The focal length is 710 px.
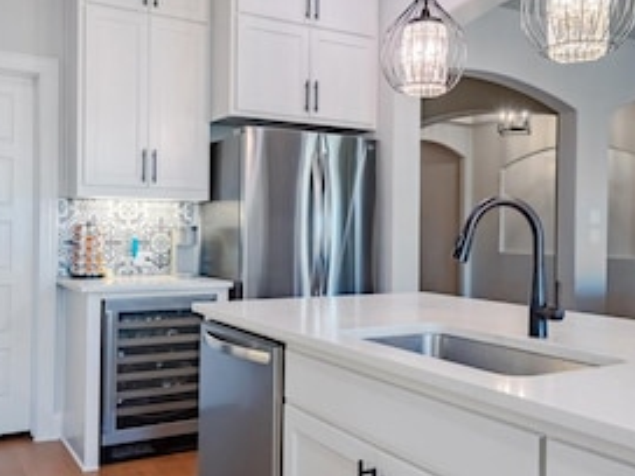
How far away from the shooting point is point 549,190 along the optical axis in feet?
28.0

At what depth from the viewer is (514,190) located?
29.9 feet

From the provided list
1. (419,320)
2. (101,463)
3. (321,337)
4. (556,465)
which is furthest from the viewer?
(101,463)

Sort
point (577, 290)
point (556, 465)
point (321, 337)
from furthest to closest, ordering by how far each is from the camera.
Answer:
1. point (577, 290)
2. point (321, 337)
3. point (556, 465)

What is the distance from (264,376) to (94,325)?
67.9 inches

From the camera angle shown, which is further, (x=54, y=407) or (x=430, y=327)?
(x=54, y=407)

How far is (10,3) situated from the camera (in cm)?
397

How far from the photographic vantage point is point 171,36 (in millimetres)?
4052

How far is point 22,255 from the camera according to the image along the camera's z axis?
406cm

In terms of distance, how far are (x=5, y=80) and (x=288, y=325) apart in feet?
9.14

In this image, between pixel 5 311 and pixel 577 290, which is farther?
pixel 577 290

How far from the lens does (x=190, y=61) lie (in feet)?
13.5

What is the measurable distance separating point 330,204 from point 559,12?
201cm

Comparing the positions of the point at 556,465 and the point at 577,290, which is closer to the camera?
the point at 556,465

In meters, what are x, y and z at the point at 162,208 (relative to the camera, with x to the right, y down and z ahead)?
(-0.97, -0.19, 4.43)

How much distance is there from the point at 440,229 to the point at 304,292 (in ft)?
19.9

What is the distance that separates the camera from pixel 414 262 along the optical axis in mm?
4438

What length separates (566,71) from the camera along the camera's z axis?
228 inches

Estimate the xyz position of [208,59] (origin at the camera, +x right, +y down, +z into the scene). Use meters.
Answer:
(-0.64, -1.06, 4.18)

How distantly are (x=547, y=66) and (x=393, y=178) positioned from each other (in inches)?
83.5

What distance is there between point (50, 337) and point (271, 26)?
7.23 ft

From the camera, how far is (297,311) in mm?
2461

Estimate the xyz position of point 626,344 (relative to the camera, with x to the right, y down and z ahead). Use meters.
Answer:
(0.78, 0.27, 1.79)
